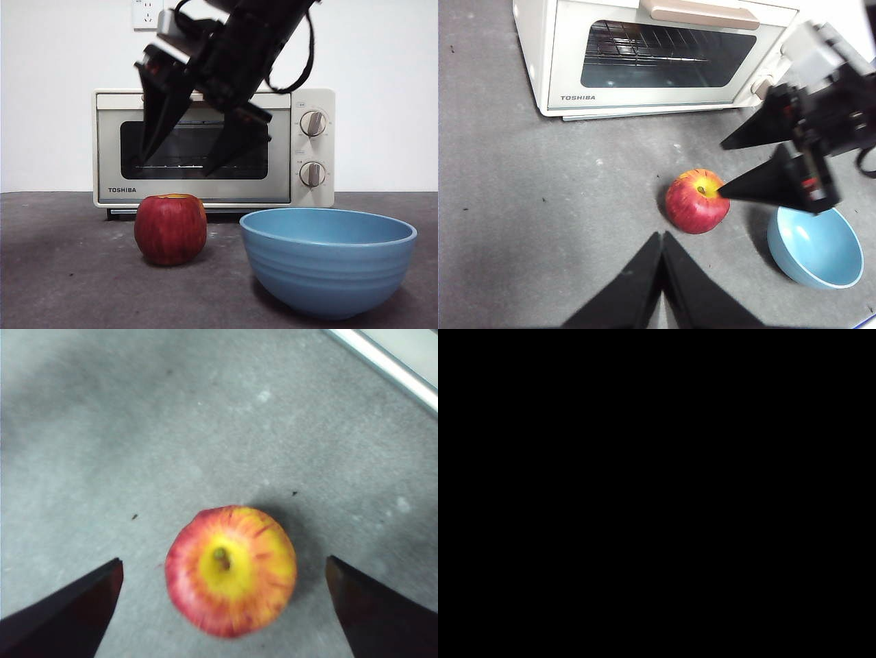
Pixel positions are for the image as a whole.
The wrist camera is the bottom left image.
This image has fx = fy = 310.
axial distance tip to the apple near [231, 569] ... 2.6 centimetres
